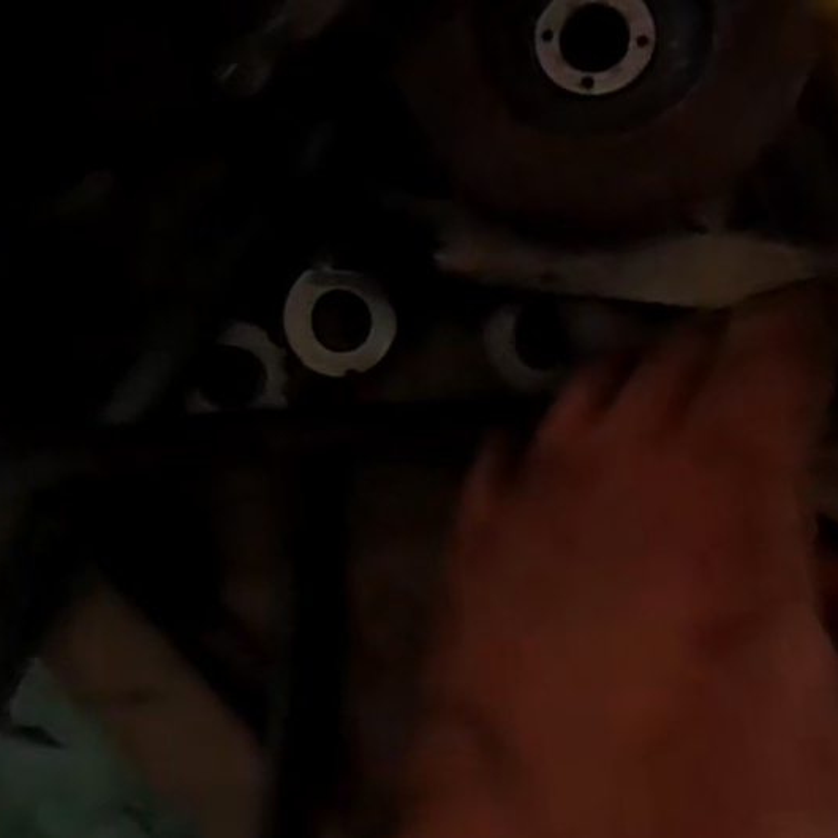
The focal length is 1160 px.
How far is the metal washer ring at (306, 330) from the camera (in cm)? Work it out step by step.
Opposite edges: (281, 322), (397, 322)
Real size: about 2.8 cm
Size in pixels = 397 - 281 = 116 px
Distance = focal length * real size / size in pixels = 1160 * 2.8 / 116 = 28.0 cm
